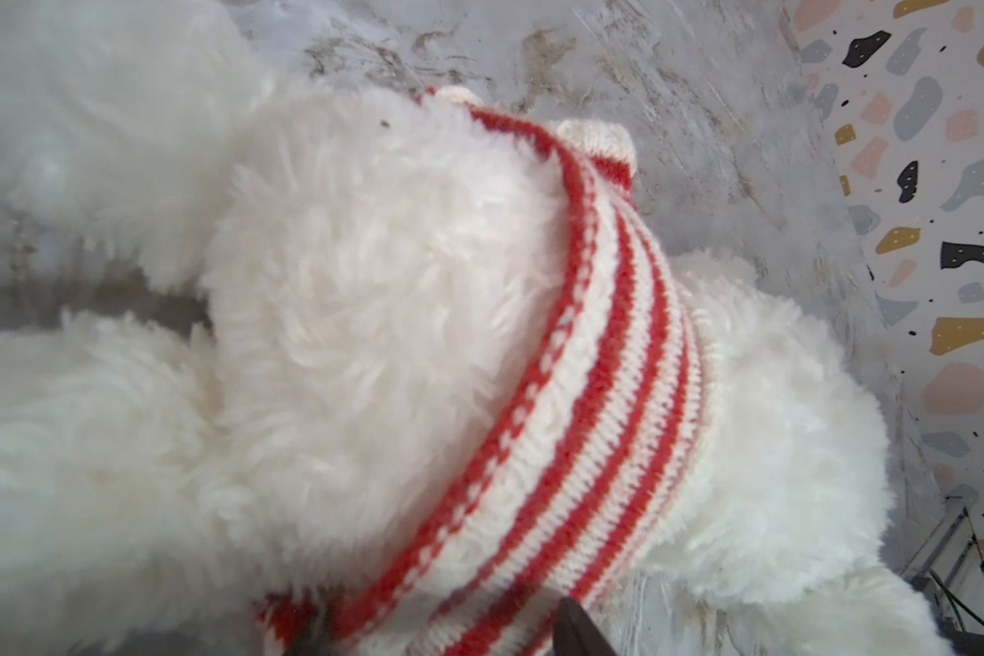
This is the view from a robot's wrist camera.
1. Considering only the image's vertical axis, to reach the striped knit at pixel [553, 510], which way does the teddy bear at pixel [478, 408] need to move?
down
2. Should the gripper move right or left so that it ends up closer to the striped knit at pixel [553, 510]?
right
